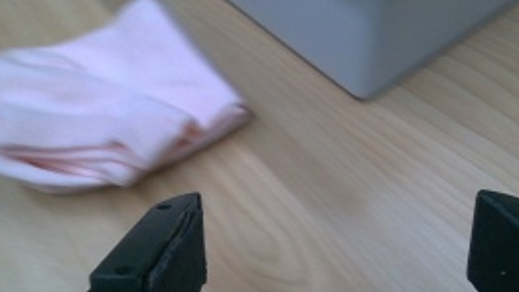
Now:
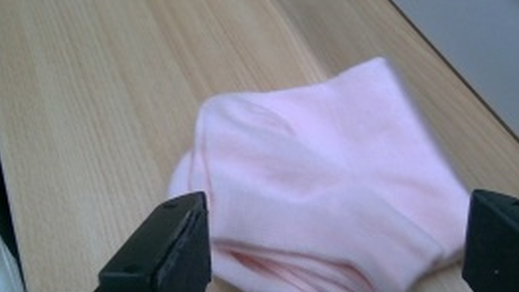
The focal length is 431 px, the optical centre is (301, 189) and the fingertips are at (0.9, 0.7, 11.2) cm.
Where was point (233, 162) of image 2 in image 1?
[21, 93]
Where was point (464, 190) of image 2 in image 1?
[222, 78]
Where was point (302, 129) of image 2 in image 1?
[90, 64]
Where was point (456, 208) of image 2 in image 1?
[214, 91]
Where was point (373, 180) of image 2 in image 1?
[149, 87]
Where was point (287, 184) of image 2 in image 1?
[70, 101]
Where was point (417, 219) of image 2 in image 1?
[181, 105]
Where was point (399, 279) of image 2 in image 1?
[153, 141]
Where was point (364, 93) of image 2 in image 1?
[137, 25]
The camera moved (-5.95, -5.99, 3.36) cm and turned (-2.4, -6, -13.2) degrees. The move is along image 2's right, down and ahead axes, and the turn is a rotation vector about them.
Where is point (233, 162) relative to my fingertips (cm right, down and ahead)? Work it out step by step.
Same point in image 1: (21, 93)
Lens distortion: small
With the camera's turn undone = (21, 93) rotated by (2.4, 6, 13.2) degrees = (107, 26)
Shift in y = 26 - 162 = -136 px
Pixels from centre = 26 - 189 = -163 px
Depth = (focal length × move down - pixels from centre × move ahead) / shift = (431 × (-5.99) - (-163) × 3.36) / (-136) = (-2581.69 - (-547.68)) / (-136) = -2034.01 / (-136) = 15.0 cm
Right of the camera = (x - centre x) × depth / focal length = (233 - 301) × 15.0 / 431 = -2.4 cm
Down from the camera = (y - centre y) × depth / focal length = (162 - 189) × 15.0 / 431 = -0.9 cm
From the fingertips = (right, down, depth) - fingertips = (-2.4, -0.9, 15.0) - (0.9, 0.7, 11.2) = (-3.3, -1.6, 3.8) cm
Between the fingers? no
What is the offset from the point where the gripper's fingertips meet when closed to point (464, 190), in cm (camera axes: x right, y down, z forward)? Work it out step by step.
Same point in image 1: (222, 78)
Lens distortion: small
With the camera's turn undone = (222, 78) rotated by (2.4, 6, 13.2) degrees = (296, 50)
Shift in x = 296 - 464 = -168 px
Pixels from centre = 296 - 301 = -5 px
Depth = (focal length × move right - pixels from centre × move ahead) / shift = (431 × (-5.95) - (-5) × 3.36) / (-168) = (-2564.45 - (-16.8)) / (-168) = -2547.65 / (-168) = 15.2 cm
Right of the camera = (x - centre x) × depth / focal length = (464 - 301) × 15.2 / 431 = 5.7 cm
Down from the camera = (y - centre y) × depth / focal length = (190 - 189) × 15.2 / 431 = 0.0 cm
From the fingertips = (right, down, depth) - fingertips = (5.7, 0.0, 15.2) - (0.9, 0.7, 11.2) = (4.8, -0.7, 4.0) cm
Between the fingers? no
